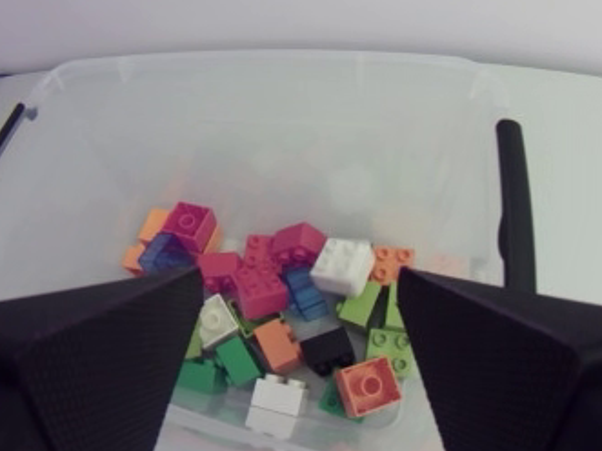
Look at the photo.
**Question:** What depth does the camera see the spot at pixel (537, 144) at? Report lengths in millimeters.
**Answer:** The spot at pixel (537, 144) has a depth from the camera of 348 millimetres.

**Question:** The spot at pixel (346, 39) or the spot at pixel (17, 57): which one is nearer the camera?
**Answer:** Of the spot at pixel (346, 39) and the spot at pixel (17, 57), the lower depth value goes to the spot at pixel (346, 39).

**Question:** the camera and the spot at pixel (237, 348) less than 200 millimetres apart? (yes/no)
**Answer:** no

